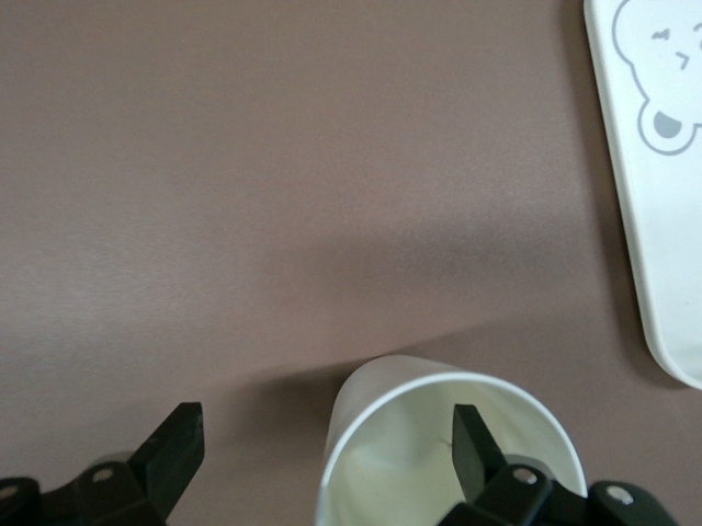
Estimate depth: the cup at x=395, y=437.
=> 197 mm
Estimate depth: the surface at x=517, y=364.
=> 205 mm
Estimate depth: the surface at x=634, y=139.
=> 210 mm
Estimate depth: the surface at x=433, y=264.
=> 201 mm
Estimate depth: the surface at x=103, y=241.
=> 184 mm
